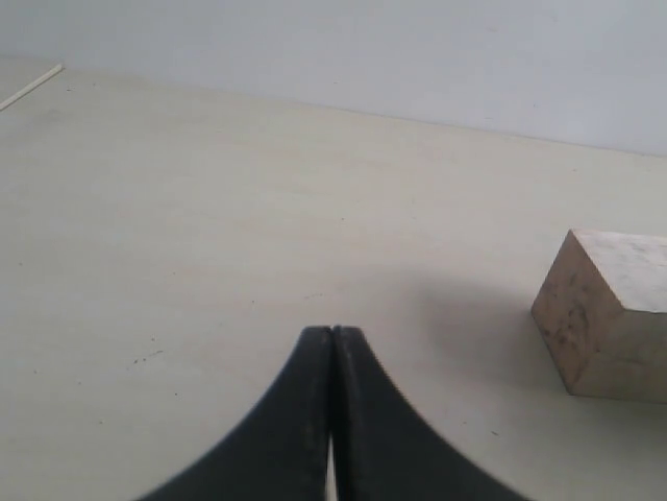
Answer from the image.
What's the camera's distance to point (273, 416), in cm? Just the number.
7.8
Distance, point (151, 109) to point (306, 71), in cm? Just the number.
19.5
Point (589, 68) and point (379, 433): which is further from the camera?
point (589, 68)
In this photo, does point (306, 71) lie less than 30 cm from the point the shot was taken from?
No.
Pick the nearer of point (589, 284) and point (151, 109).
point (589, 284)
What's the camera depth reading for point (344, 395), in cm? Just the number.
8.8
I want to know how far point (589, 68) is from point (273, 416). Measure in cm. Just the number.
65.9
